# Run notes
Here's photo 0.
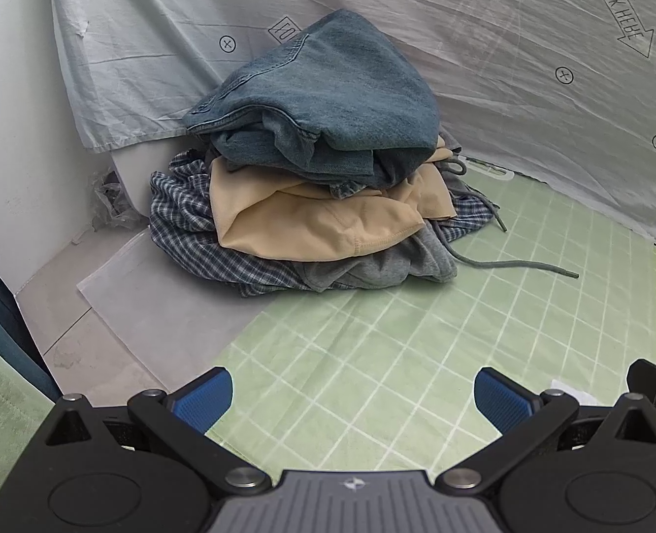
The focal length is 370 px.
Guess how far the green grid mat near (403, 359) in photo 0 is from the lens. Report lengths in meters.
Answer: around 0.331 meters
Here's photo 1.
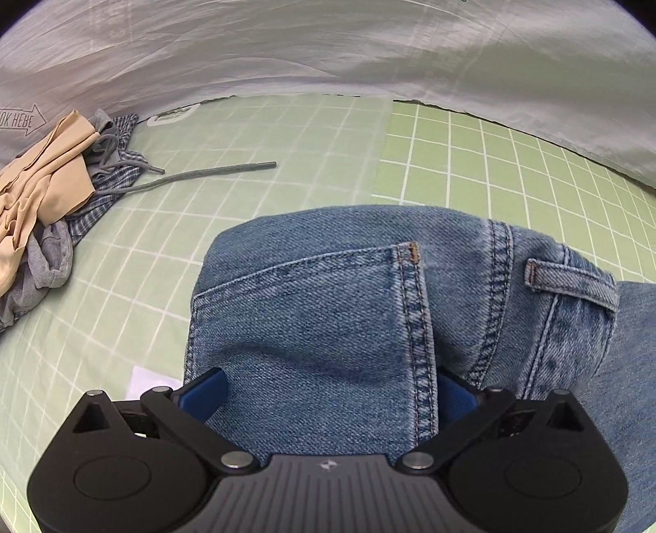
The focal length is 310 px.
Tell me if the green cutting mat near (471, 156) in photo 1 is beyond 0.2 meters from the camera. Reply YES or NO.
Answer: YES
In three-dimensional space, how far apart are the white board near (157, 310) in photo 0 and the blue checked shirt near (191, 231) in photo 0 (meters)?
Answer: around 0.096 meters
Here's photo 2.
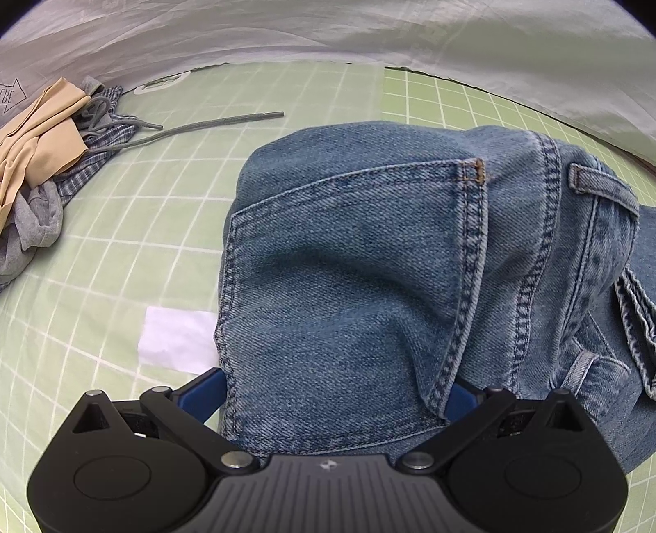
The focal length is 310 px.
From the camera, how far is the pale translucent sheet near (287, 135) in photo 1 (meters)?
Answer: around 0.293 meters
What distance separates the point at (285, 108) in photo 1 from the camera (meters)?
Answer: around 0.323 meters
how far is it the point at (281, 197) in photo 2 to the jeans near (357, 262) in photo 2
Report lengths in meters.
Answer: around 0.046 meters
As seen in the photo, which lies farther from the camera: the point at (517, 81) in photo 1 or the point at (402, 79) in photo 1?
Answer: the point at (402, 79) in photo 1
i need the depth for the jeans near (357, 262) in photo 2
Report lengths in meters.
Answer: around 0.120 meters
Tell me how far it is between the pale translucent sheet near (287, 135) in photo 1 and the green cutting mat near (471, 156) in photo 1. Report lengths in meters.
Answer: around 0.194 meters
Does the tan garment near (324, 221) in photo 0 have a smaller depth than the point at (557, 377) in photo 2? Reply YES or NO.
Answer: NO
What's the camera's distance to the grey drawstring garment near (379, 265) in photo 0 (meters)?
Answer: around 0.373 meters
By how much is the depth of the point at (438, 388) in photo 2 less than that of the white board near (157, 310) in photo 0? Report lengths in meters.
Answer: 0.262 meters
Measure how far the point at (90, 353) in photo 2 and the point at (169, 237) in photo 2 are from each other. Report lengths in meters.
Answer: around 0.105 meters
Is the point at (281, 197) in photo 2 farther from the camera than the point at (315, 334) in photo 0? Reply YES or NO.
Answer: NO
